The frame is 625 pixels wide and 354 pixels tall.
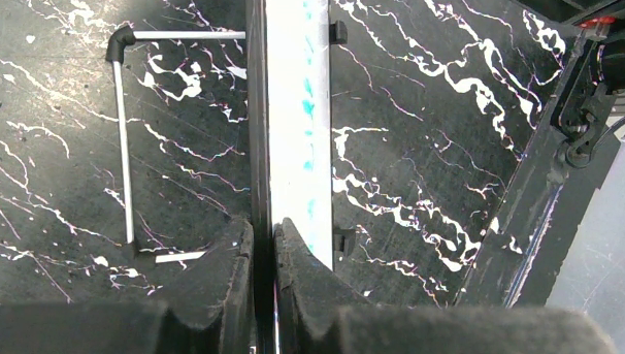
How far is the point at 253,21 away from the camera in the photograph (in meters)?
0.13

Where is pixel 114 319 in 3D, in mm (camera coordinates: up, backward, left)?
(-11, -32, 15)

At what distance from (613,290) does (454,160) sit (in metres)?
0.31

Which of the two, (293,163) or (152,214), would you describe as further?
(152,214)

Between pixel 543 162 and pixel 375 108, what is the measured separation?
220 millimetres

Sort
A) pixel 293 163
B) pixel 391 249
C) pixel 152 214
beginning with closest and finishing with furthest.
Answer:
pixel 293 163, pixel 152 214, pixel 391 249

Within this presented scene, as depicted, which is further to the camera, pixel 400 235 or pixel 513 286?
pixel 513 286

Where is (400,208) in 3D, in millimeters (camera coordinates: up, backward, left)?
(-28, -401, -76)

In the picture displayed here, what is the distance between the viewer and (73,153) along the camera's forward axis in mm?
270

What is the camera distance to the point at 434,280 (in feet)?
1.40

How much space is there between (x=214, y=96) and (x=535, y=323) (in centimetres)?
29.8

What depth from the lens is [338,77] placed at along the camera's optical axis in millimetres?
360

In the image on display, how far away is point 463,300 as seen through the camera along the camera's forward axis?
0.45 metres

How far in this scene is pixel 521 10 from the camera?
17.83 inches

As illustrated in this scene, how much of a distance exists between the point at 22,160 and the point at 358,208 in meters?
0.25

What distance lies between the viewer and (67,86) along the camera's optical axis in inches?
10.44

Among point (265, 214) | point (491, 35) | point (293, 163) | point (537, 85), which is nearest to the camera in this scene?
point (265, 214)

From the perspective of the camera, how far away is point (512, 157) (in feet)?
1.52

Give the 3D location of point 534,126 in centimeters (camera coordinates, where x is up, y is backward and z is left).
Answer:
(5.2, -47.7, -22.6)

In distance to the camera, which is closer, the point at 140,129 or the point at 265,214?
the point at 265,214

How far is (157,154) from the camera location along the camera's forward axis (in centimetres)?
29.5

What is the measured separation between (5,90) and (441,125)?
0.34 metres

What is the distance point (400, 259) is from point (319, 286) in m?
0.33
